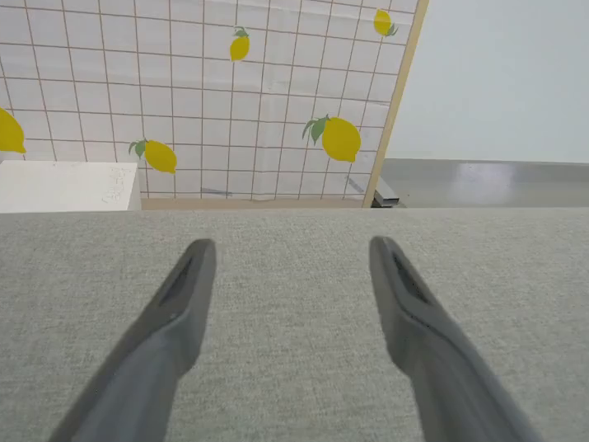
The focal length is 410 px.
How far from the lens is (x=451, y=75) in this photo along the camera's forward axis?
0.960 metres

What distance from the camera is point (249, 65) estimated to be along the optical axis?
2.179 ft

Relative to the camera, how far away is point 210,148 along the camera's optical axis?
73.1 centimetres

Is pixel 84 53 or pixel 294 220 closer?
pixel 294 220

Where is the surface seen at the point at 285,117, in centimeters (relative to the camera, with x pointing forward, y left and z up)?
(73.0, 1.7, 18.7)

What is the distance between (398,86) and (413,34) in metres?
0.090

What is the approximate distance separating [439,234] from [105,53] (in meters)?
0.577

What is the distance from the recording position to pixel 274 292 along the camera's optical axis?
7.55 inches

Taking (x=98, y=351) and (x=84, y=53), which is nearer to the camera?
(x=98, y=351)

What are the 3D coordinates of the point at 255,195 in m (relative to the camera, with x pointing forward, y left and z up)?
(0.809, 0.078, 0.053)

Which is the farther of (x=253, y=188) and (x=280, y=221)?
(x=253, y=188)

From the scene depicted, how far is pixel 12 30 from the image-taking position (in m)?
0.555

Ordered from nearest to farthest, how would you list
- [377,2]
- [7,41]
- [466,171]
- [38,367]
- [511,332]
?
[38,367], [511,332], [7,41], [377,2], [466,171]

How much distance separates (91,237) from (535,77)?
44.36 inches

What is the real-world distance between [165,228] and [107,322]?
7.7 cm

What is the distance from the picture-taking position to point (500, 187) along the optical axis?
3.827ft

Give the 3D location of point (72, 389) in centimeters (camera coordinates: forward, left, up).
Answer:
(13.5, 7.7, -5.8)

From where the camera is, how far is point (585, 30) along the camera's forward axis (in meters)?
0.972

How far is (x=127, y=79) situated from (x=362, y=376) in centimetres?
62.7

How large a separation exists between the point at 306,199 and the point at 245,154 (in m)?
0.154

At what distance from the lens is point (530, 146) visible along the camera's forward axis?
1142 mm

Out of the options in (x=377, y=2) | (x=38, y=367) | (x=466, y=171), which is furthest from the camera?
(x=466, y=171)

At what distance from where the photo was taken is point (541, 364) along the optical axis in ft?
0.577
